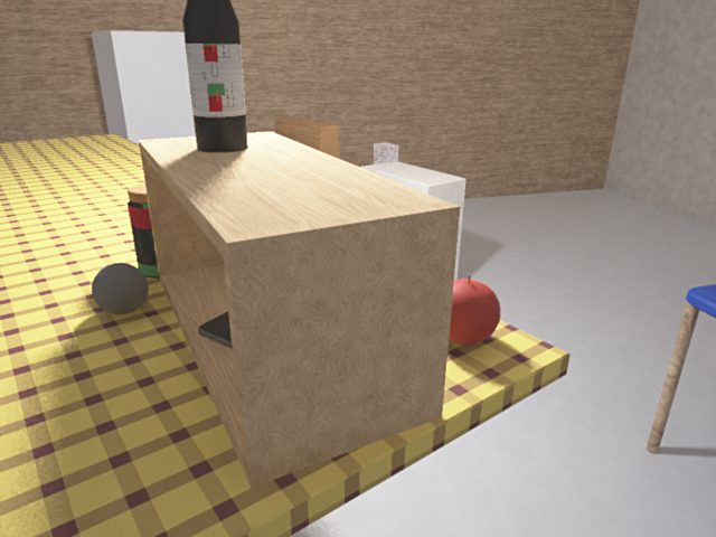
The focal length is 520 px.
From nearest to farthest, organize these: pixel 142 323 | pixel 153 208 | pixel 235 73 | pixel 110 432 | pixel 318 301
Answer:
pixel 318 301, pixel 110 432, pixel 235 73, pixel 142 323, pixel 153 208

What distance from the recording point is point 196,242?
29.06 inches

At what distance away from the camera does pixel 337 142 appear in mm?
2351

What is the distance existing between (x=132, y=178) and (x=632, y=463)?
1469mm

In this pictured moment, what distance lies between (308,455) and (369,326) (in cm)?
11.7

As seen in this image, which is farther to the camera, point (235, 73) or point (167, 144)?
point (167, 144)

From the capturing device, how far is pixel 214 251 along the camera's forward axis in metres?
0.76

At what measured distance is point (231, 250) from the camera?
12.74 inches

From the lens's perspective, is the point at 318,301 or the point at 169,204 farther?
the point at 169,204

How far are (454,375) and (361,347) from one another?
0.571 feet

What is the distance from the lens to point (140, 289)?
0.64m

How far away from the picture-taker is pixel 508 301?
7.141ft

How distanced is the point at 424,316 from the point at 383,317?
0.04m

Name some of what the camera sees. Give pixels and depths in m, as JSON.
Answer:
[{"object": "ball", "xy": [120, 288], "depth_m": 0.620}]

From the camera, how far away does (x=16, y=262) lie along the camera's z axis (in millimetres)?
811

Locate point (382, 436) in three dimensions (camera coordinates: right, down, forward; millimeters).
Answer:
(21, 145, 447)

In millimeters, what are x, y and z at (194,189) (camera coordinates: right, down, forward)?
(-139, -67, 443)

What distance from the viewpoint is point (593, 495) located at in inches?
48.48
